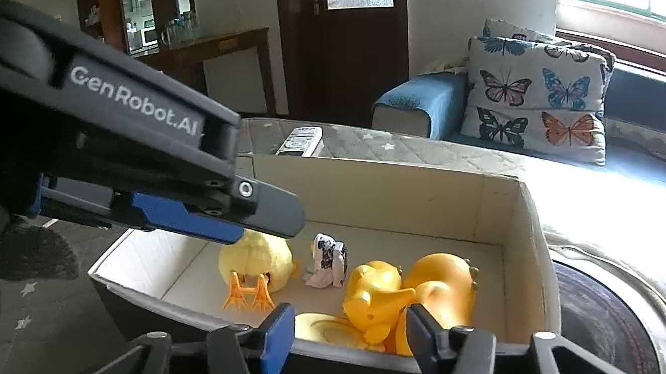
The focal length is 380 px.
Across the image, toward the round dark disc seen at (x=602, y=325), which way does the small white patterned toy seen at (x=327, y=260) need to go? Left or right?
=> right
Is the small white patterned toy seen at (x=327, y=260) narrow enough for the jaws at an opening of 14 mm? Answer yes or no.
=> no
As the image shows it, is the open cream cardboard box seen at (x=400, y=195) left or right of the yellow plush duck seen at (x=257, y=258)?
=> right
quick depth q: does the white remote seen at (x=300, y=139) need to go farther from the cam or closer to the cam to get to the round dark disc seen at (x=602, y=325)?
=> closer
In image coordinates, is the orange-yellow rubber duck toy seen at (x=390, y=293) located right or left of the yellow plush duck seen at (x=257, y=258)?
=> right
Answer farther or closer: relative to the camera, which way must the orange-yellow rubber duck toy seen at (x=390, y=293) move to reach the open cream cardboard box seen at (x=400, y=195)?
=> farther
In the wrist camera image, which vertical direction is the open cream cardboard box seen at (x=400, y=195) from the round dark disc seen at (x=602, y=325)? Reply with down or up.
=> up
